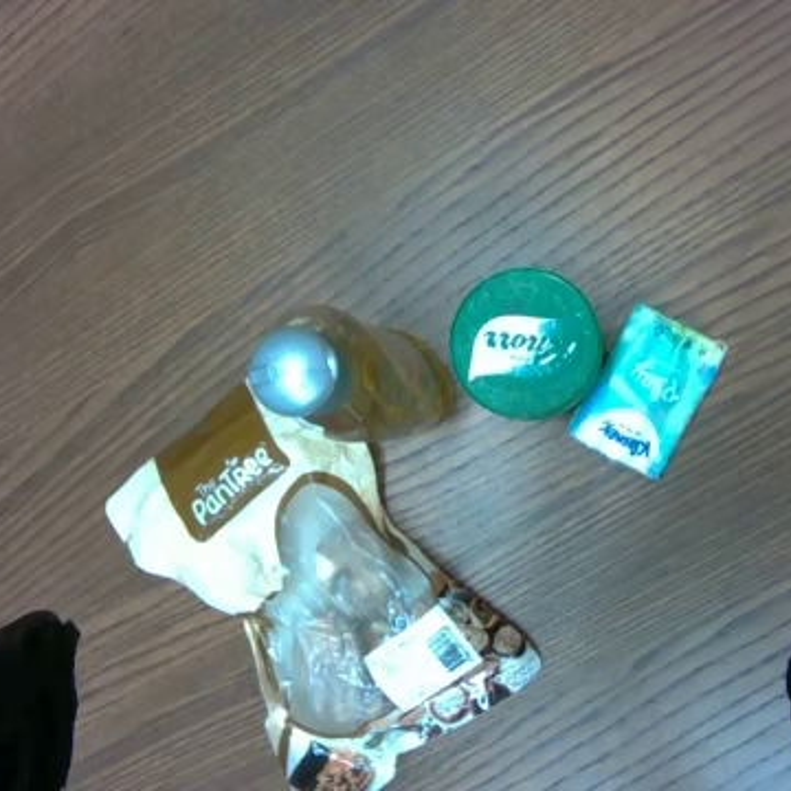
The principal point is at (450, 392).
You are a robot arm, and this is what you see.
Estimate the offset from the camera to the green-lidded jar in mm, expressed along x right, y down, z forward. (33, -22, 299)
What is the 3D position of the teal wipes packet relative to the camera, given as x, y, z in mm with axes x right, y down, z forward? (91, 11, 351)
